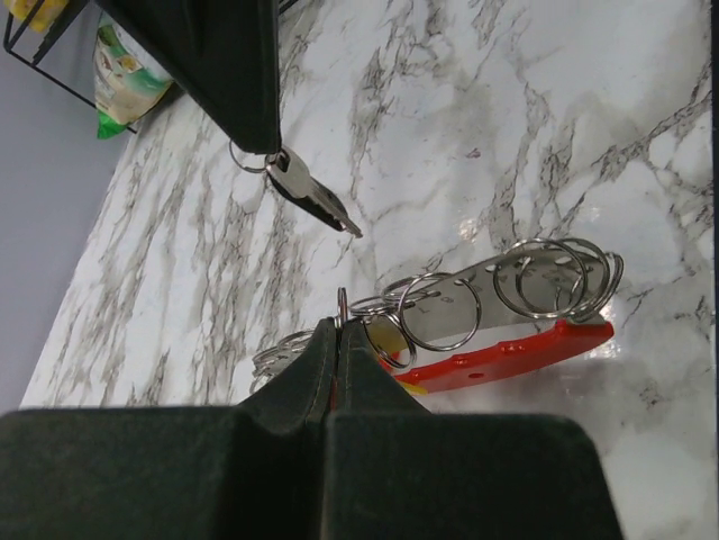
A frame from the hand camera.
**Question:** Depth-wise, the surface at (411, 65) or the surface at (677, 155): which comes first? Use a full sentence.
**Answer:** Between the surface at (411, 65) and the surface at (677, 155), the one more in the foreground is the surface at (677, 155).

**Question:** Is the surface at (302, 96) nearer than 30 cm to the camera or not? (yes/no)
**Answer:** no

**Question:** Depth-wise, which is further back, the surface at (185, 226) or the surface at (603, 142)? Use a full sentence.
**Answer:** Of the surface at (185, 226) and the surface at (603, 142), the one sitting further away is the surface at (185, 226).

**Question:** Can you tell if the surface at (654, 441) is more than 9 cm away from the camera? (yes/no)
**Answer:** yes

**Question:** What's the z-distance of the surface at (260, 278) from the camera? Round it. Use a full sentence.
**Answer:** From the viewpoint of this photo, the surface at (260, 278) is 34 cm away.

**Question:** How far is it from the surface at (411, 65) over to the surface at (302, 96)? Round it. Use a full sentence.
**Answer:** distance from the surface at (411, 65) to the surface at (302, 96) is roughly 12 cm

